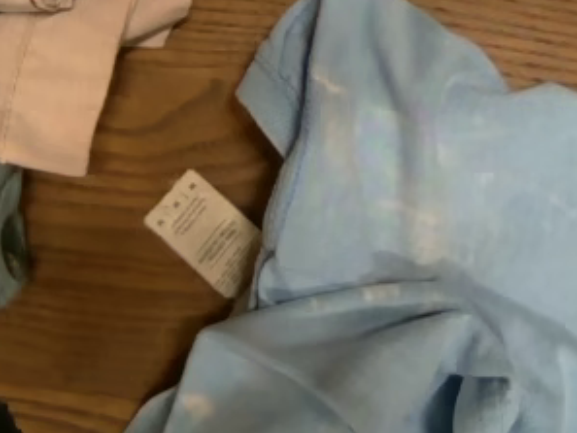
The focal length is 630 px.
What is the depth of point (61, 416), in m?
0.228
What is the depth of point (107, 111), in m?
0.232
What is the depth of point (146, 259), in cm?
23.1
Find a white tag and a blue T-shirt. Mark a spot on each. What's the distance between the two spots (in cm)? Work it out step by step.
White tag: at (197, 222), depth ~ 23.2 cm
Blue T-shirt: at (535, 276), depth ~ 23.9 cm
Gap in the image plane ~ 12.8 cm
Depth gap = 23.9 - 23.2 = 0.7 cm
Straight-line distance = sqrt(gap in the image plane**2 + depth gap**2) = sqrt(12.8**2 + 0.7**2) = 12.8 cm
